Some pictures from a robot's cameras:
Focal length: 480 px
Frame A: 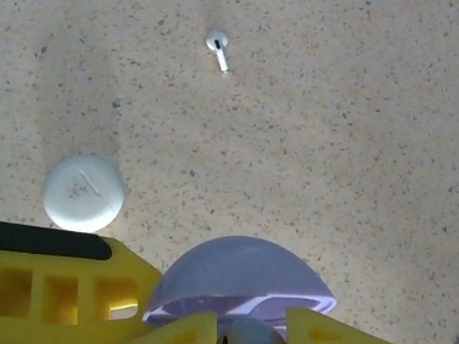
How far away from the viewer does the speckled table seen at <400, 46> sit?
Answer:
The depth is 382 mm.
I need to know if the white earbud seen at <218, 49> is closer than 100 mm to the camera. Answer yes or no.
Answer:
No.
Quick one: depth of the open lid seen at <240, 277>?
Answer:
Roughly 102 mm.
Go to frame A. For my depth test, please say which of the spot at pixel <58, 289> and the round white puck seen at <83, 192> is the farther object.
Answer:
The round white puck seen at <83, 192> lies farther out.
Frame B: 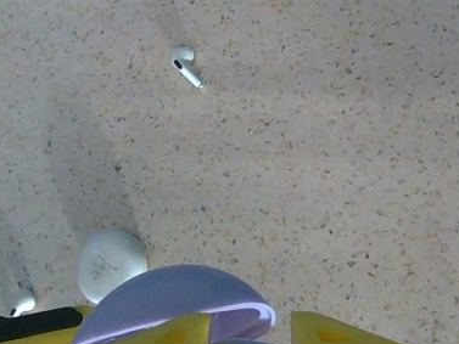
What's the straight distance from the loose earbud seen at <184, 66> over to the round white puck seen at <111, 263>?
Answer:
That's roughly 134 mm.
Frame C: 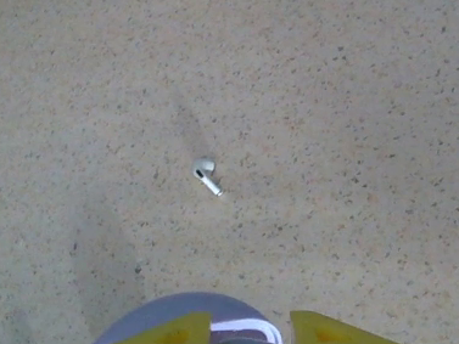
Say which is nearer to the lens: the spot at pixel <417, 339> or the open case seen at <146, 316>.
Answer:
It looks like the open case seen at <146, 316> is nearer.
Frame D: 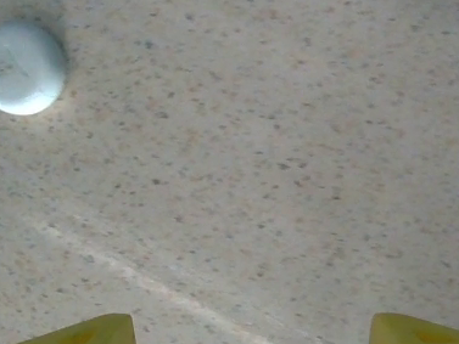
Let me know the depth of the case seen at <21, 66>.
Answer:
Looks like 250 mm.
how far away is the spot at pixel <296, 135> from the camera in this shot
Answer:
Maybe 248 mm.
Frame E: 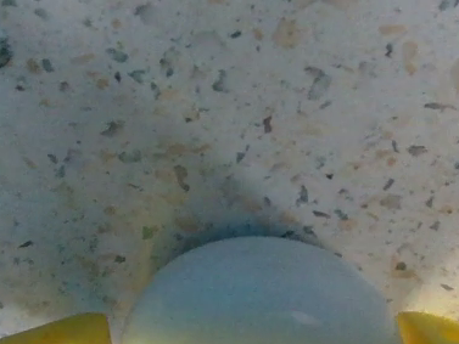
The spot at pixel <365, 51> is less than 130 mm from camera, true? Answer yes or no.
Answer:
Yes.
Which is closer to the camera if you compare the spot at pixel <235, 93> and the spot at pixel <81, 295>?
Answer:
The spot at pixel <235, 93> is the nearer one.
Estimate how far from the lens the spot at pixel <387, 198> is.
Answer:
Roughly 79 mm.
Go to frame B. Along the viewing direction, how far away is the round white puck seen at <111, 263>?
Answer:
Somewhere near 303 mm.
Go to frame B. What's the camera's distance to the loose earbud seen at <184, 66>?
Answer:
Its depth is about 311 mm.
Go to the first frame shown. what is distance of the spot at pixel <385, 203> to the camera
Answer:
About 345 mm from the camera.
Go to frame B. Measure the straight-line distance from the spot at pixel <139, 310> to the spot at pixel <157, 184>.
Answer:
My estimate is 219 mm.
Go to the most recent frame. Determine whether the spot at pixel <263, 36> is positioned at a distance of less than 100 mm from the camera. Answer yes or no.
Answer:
Yes.
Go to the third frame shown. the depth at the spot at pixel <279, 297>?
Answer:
It's roughly 302 mm from the lens.
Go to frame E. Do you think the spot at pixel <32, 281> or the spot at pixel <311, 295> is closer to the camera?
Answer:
The spot at pixel <311, 295> is nearer.
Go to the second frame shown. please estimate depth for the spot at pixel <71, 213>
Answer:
Looks like 344 mm.
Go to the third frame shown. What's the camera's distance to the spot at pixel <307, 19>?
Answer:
I'd say 375 mm.
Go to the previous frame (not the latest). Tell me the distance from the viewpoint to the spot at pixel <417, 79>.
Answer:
About 233 mm from the camera.
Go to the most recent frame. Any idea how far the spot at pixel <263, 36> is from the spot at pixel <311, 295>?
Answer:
Best guess: 39 mm.
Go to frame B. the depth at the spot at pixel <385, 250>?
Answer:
Somewhere near 264 mm.
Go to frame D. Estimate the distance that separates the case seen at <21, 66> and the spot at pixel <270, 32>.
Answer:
Best guess: 132 mm.
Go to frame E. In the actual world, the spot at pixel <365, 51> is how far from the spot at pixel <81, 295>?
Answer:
approx 71 mm
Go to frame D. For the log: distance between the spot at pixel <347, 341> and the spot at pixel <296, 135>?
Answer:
Roughly 115 mm.
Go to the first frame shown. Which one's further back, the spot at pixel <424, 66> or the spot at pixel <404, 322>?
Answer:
The spot at pixel <424, 66> is the farther one.
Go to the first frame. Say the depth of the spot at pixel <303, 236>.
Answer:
Close to 330 mm.
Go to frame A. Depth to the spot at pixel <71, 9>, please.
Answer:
About 346 mm.
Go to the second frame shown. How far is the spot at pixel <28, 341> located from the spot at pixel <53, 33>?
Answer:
That's roughly 299 mm.
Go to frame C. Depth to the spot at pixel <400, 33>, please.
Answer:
Roughly 337 mm.
